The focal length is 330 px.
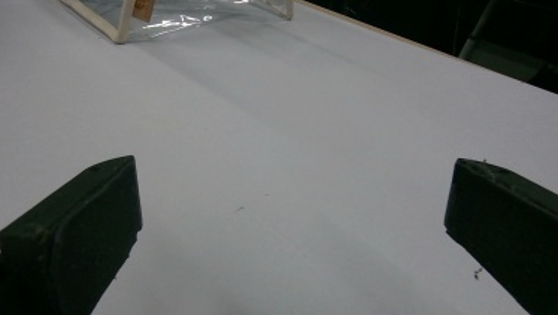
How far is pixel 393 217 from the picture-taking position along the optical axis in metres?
0.187

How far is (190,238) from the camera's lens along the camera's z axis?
0.154m

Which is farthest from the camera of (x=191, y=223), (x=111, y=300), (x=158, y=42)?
(x=158, y=42)

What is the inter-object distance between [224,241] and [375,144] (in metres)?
0.140

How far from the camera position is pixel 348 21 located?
49.2cm

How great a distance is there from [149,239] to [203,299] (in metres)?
0.039

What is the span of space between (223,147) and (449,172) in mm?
158

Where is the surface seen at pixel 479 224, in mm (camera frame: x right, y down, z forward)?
(51, 17, 85)

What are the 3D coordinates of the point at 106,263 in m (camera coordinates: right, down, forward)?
(-0.039, 0.024, 0.072)

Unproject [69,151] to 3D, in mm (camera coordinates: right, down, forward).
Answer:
(-122, -3, 183)

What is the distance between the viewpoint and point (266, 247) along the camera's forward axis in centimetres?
15.7

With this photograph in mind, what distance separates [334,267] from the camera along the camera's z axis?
0.508ft

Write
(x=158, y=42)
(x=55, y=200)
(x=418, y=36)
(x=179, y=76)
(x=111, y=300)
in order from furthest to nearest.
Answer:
1. (x=418, y=36)
2. (x=158, y=42)
3. (x=179, y=76)
4. (x=111, y=300)
5. (x=55, y=200)

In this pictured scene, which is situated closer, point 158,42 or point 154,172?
point 154,172

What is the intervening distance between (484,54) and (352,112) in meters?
1.551

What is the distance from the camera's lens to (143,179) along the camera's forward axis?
176 millimetres

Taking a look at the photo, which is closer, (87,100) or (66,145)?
(66,145)

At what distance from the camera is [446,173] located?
228mm

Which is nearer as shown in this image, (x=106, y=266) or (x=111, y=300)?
(x=106, y=266)

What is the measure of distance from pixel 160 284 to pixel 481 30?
173.7cm

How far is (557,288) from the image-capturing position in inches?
2.64

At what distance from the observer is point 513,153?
26.6cm

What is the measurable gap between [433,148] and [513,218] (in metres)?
0.189
